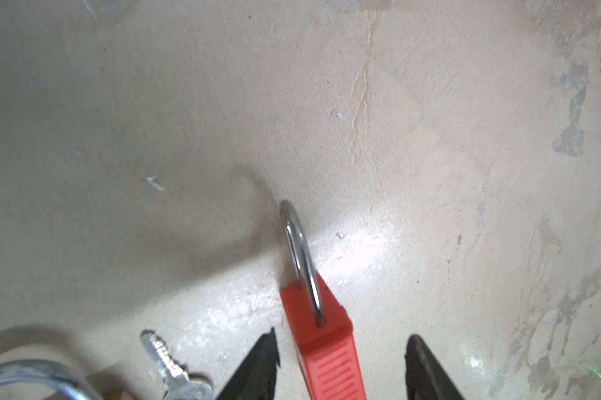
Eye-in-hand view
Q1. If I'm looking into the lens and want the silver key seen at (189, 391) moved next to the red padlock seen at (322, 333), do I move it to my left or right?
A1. left

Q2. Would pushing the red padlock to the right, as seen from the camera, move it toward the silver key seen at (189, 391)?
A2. no

